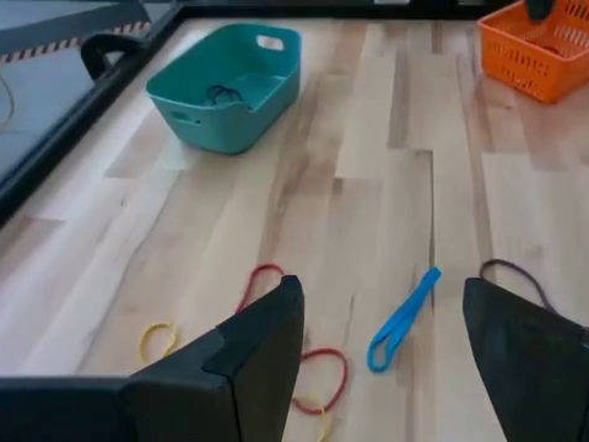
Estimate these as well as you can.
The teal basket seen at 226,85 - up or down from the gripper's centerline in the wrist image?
up
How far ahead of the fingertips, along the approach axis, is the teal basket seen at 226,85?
37.8 cm
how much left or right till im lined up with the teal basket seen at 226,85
left by 15.1 cm
